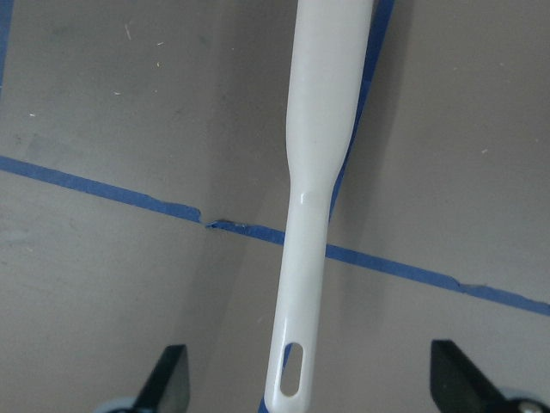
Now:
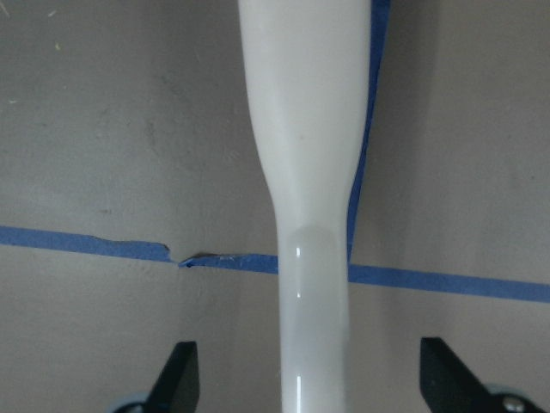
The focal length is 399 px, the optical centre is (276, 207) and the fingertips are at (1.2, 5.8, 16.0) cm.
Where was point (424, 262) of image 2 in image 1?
[373, 249]
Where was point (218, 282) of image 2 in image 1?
[230, 243]
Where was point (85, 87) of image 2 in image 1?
[169, 93]
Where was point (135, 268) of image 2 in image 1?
[173, 223]
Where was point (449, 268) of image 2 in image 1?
[388, 255]
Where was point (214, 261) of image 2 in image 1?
[230, 227]
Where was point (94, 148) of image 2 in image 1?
[166, 135]
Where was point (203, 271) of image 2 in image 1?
[221, 233]
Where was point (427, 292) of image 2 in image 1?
[372, 270]
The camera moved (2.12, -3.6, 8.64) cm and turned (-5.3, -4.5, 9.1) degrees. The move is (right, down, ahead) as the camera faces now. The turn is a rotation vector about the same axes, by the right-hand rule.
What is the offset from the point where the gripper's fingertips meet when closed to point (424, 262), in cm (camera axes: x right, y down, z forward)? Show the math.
Same point in image 1: (373, 249)
Lens distortion: small
Corrected for the turn = (373, 249) rotated by (5.3, 4.5, -9.1) degrees = (409, 194)
Shift in y = 194 - 262 = -68 px
Pixels from centre = 194 - 207 = -13 px
Depth = (focal length * move down - pixels from centre * move ahead) / shift = (399 * (-3.6) - (-13) * 8.64) / (-68) = (-1436.4 - (-112.32)) / (-68) = -1324.08 / (-68) = 19.5 cm
Right of the camera = (x - centre x) * depth / focal length = (424 - 276) * 19.5 / 399 = 7.2 cm
Down from the camera = (y - centre y) * depth / focal length = (262 - 207) * 19.5 / 399 = 2.7 cm
From the fingertips = (right, down, depth) - fingertips = (7.2, 2.7, 19.5) - (1.2, 5.8, 16.0) = (6.0, -3.1, 3.5) cm
Between the fingers? no
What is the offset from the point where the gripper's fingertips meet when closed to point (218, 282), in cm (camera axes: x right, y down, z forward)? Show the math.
Same point in image 1: (230, 243)
Lens distortion: small
Corrected for the turn = (230, 243) rotated by (5.3, 4.5, -9.1) degrees = (265, 210)
Shift in y = 210 - 282 = -72 px
Pixels from centre = 210 - 207 = 3 px
Depth = (focal length * move down - pixels from centre * move ahead) / shift = (399 * (-3.6) - 3 * 8.64) / (-72) = (-1436.4 - 25.92) / (-72) = -1462.32 / (-72) = 20.3 cm
Right of the camera = (x - centre x) * depth / focal length = (218 - 276) * 20.3 / 399 = -3.0 cm
Down from the camera = (y - centre y) * depth / focal length = (282 - 207) * 20.3 / 399 = 3.8 cm
From the fingertips = (right, down, depth) - fingertips = (-3.0, 3.8, 20.3) - (1.2, 5.8, 16.0) = (-4.2, -2.0, 4.3) cm
Between the fingers? no
